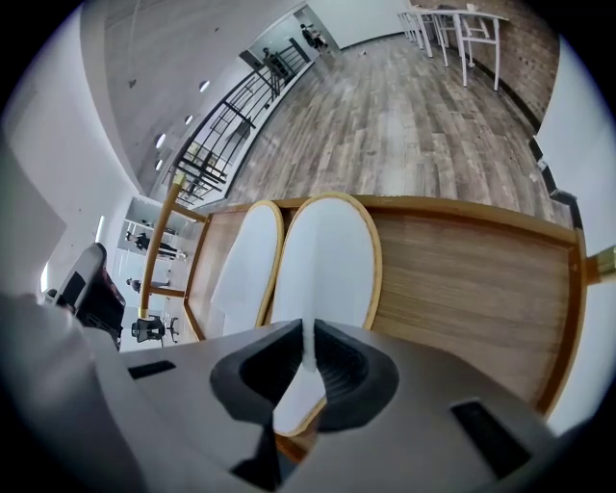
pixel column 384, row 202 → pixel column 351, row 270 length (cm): 6
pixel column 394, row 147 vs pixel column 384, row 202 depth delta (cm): 68
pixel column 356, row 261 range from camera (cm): 12
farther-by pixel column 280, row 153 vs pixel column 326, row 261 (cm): 148
